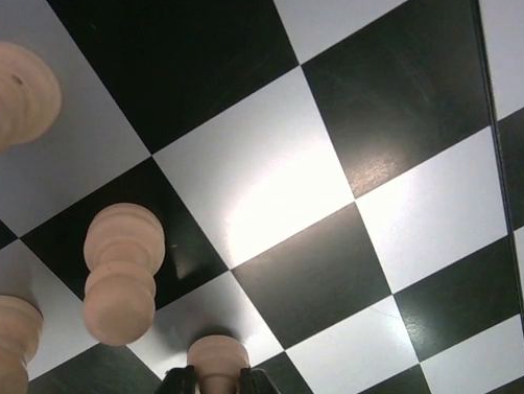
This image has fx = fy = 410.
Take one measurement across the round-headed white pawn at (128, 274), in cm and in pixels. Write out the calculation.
Physical size ≈ 1.0 cm
Edges: (90, 274), (153, 274)
Size in the image = 153 - 90 = 63 px
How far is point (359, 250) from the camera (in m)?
0.096
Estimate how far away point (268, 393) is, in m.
0.076
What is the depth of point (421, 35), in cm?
7.4
